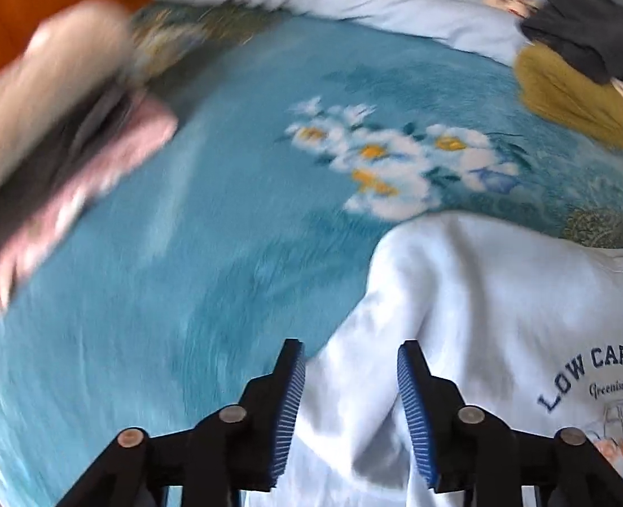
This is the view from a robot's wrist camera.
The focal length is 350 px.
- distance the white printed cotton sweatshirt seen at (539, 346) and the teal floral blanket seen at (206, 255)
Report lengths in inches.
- about 9.6 inches
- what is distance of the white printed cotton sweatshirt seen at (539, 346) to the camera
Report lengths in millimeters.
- about 178 millimeters
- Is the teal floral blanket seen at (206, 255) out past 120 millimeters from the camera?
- yes
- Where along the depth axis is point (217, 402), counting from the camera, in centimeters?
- about 20.0 centimeters
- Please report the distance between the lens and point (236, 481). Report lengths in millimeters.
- about 63 millimeters
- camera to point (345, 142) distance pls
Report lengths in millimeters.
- about 311 millimeters
